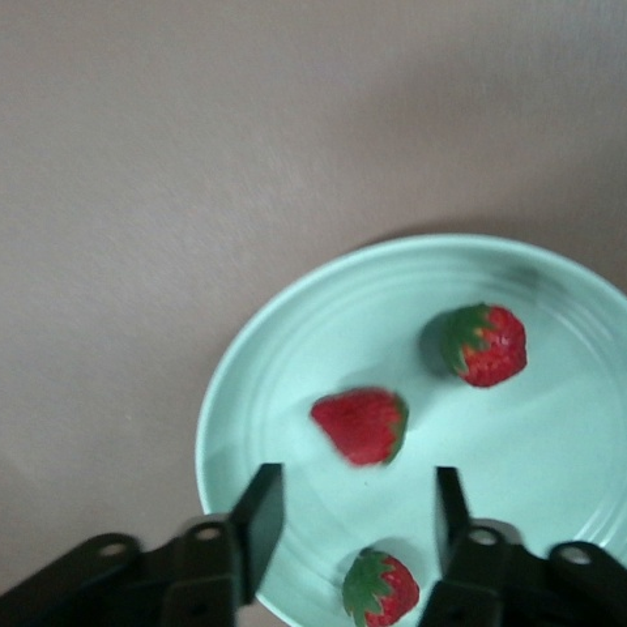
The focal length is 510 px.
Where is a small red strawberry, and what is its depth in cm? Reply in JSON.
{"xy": [482, 346], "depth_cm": 18.2}
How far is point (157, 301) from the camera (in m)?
0.21
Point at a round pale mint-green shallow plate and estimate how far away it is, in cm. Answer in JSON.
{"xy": [575, 450], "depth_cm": 21.9}
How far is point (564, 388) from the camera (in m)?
0.21
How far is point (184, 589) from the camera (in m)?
0.09
